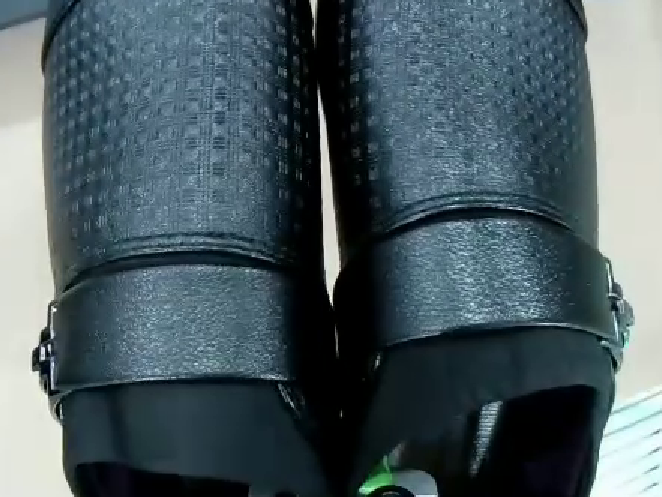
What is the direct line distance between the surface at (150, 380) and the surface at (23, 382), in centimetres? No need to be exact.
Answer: 32 cm
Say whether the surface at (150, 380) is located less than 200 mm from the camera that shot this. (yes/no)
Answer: Yes
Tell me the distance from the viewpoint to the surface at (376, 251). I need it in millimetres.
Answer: 114 mm
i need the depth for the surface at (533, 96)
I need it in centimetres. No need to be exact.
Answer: 12 cm
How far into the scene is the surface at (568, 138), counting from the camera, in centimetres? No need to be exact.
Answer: 12 cm
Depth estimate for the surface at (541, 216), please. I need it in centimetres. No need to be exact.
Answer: 11 cm
